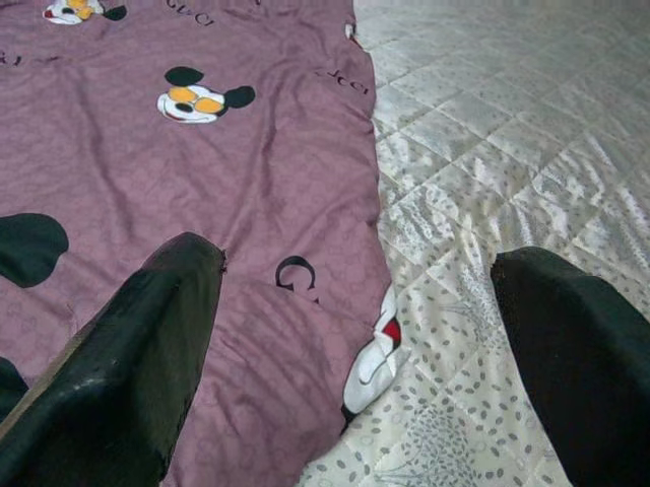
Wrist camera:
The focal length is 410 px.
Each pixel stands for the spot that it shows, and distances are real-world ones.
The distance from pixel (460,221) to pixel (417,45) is 461mm.
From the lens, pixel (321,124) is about 587mm away.
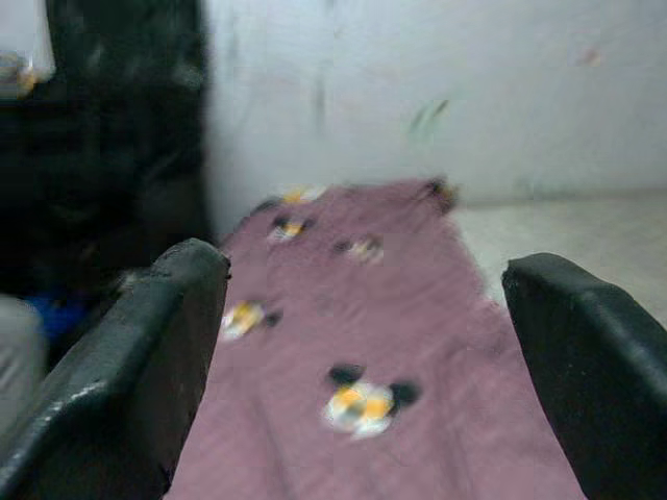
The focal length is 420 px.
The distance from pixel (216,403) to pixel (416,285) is 434mm.
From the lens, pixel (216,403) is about 630mm away.
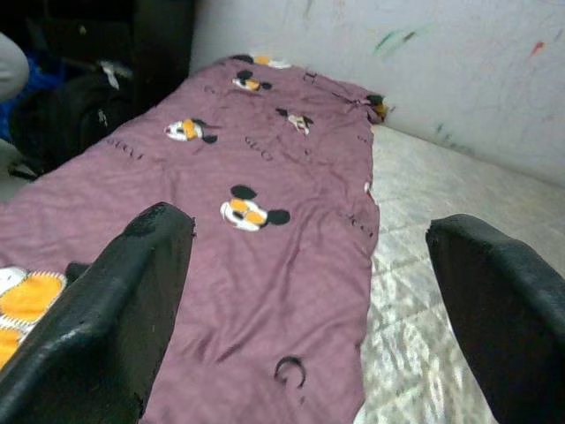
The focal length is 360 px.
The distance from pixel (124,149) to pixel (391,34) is 952mm.
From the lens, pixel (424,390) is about 519mm away.
